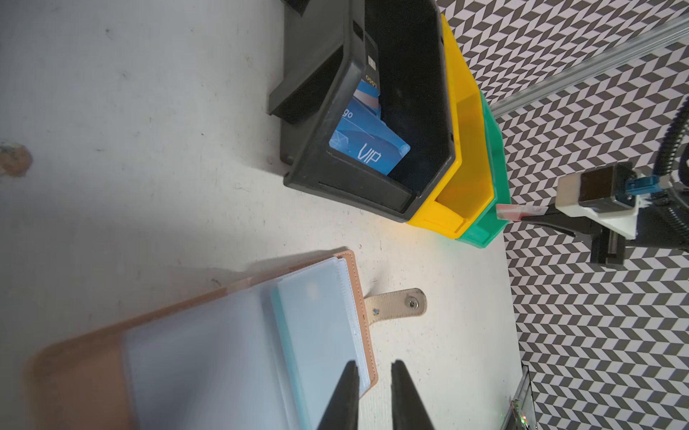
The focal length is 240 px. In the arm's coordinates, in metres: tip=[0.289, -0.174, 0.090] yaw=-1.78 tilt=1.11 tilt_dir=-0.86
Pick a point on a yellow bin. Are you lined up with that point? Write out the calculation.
Yellow bin: pixel (463, 194)
Going straight down, the gripper lands at: (273, 350)
Offset right in the picture ≈ 0.215 m
Offset up in the picture ≈ 0.156 m
Picture right, in the arm's axes = (cos(yaw), sin(yaw)) = (cos(-1.78), sin(-1.78)) = (-0.208, -0.978)
Picture up, in the arm's axes = (-sin(yaw), cos(yaw)) = (0.978, -0.208)
Move = offset right × picture right + offset up × picture up = 0.215 × (-0.208, -0.978) + 0.156 × (0.978, -0.208) = (0.108, -0.243) m
New position = tip + move = (0.289, -0.174) + (0.108, -0.243) = (0.397, -0.417) m
Distance to move = √(0.108² + (-0.243)²) = 0.266 m
Lined up (within 0.02 m)? 0.266 ≥ 0.02, so no
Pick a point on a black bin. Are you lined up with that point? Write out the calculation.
Black bin: pixel (417, 42)
Going straight down, the gripper lands at: (273, 350)
Offset right in the picture ≈ 0.075 m
Offset up in the picture ≈ 0.246 m
Picture right, in the arm's axes = (cos(yaw), sin(yaw)) = (cos(-1.78), sin(-1.78)) = (-0.208, -0.978)
Picture up, in the arm's axes = (-sin(yaw), cos(yaw)) = (0.978, -0.208)
Move = offset right × picture right + offset up × picture up = 0.075 × (-0.208, -0.978) + 0.246 × (0.978, -0.208) = (0.225, -0.125) m
New position = tip + move = (0.289, -0.174) + (0.225, -0.125) = (0.514, -0.299) m
Distance to move = √(0.225² + (-0.125)²) = 0.257 m
Lined up (within 0.02 m)? 0.257 ≥ 0.02, so no
